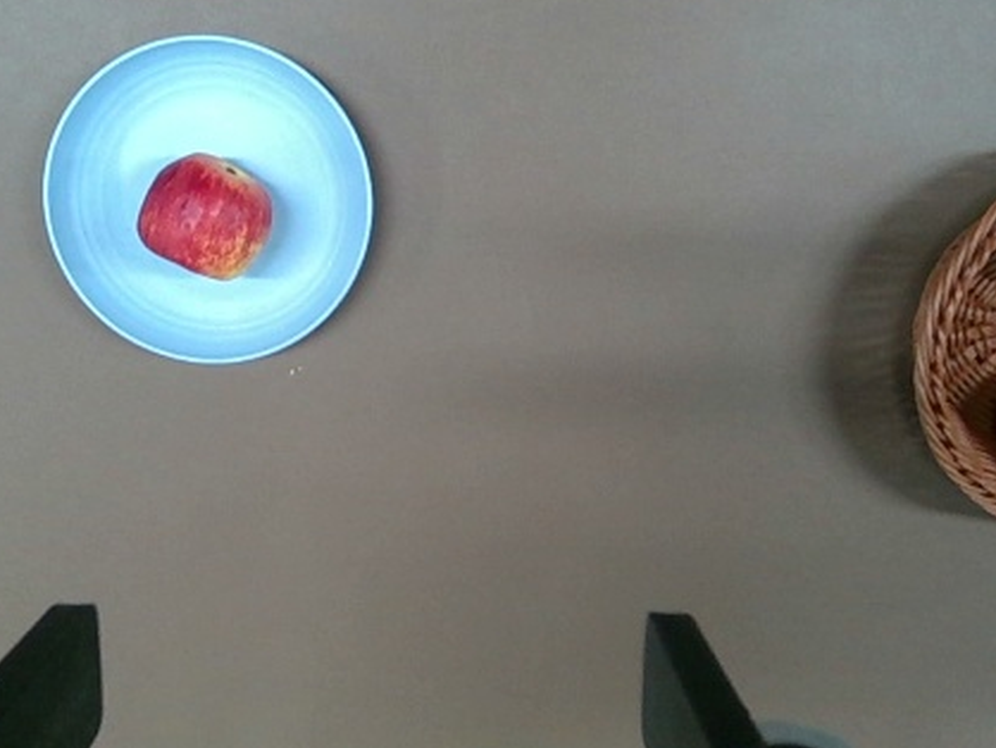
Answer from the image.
A person stands in front of the camera, facing it. Which of their hands, left or right, is farther from the apple?
left
Scanned at equal distance, which of the blue plate located at 229,98 or the apple would fill more pixels of a time-of-flight sensor's image?
the blue plate
Would someone be mistaken to describe the blue plate located at 229,98 as bigger than the apple?
no
